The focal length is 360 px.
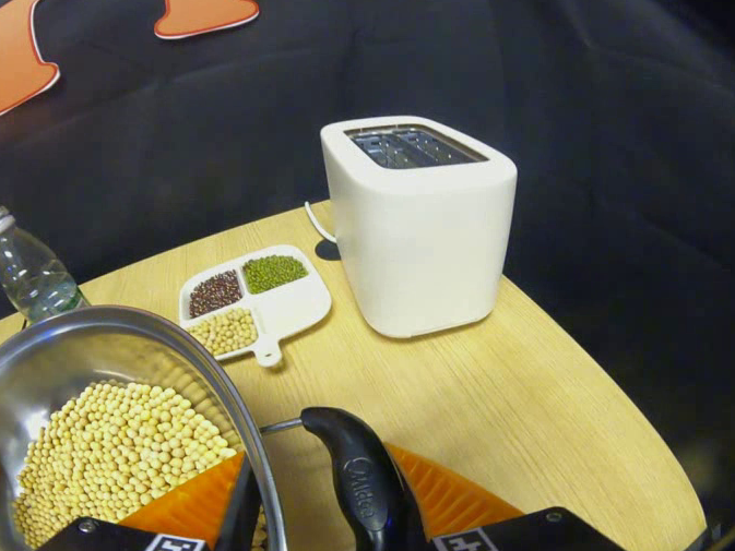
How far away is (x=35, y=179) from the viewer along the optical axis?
13.52 inches

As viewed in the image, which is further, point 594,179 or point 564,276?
point 564,276

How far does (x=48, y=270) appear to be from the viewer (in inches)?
7.88

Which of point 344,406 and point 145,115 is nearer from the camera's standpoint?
point 344,406

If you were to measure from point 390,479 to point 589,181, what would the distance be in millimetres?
652

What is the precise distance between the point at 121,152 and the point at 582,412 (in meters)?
0.672

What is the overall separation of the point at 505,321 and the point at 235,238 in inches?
15.01

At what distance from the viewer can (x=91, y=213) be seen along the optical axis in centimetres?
43.4

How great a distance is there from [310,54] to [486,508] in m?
0.634

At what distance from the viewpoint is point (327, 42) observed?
0.458 m

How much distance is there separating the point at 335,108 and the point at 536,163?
0.393 meters

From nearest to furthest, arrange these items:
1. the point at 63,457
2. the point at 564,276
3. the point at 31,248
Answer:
the point at 63,457, the point at 31,248, the point at 564,276

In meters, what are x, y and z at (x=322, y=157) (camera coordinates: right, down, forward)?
(-0.073, -0.239, 0.587)

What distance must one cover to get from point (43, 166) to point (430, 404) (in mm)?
636

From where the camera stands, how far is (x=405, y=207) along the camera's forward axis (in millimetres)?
215

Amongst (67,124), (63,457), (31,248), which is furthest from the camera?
(67,124)

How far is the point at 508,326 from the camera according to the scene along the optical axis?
299mm

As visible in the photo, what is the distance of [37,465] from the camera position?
11.5cm

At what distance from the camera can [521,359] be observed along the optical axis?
26.8cm

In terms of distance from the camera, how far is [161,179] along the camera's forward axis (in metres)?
0.473

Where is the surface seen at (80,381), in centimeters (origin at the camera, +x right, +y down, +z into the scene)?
(-18.7, 7.8, 16.3)

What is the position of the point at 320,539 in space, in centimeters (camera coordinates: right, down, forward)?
(-2.0, 18.6, 15.7)

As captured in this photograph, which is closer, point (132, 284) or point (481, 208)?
point (481, 208)
